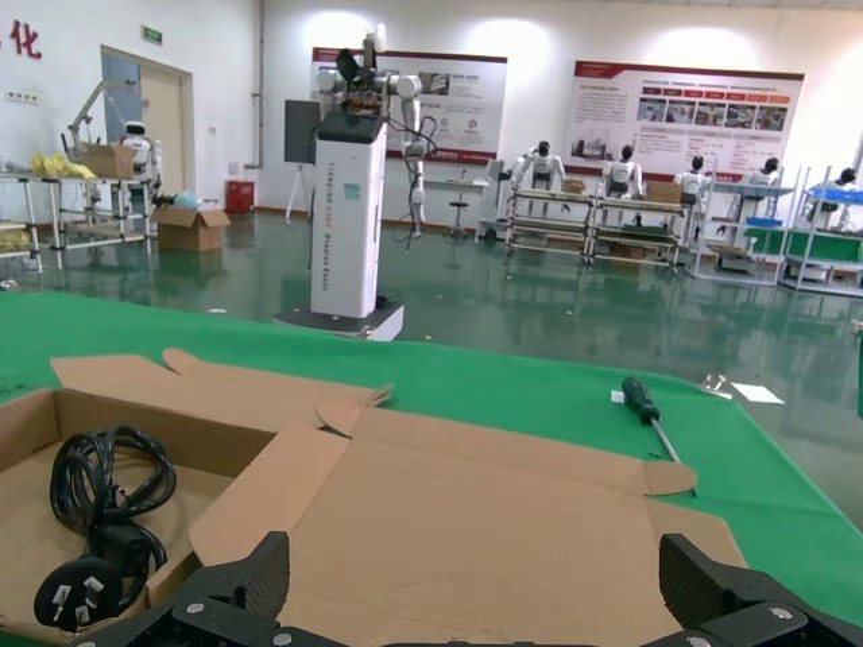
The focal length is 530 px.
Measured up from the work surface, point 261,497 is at 61 millimetres.
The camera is 271 millimetres above the work surface.
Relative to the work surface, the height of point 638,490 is 52 millimetres.
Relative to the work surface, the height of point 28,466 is 0 millimetres.
